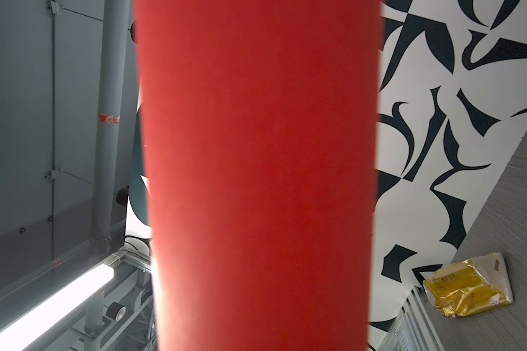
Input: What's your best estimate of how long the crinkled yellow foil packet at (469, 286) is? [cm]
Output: Based on the photo, the length of the crinkled yellow foil packet at (469, 286) is estimated at 14.8 cm.
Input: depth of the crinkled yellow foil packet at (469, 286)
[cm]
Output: The distance from the camera to the crinkled yellow foil packet at (469, 286) is 48.3 cm.
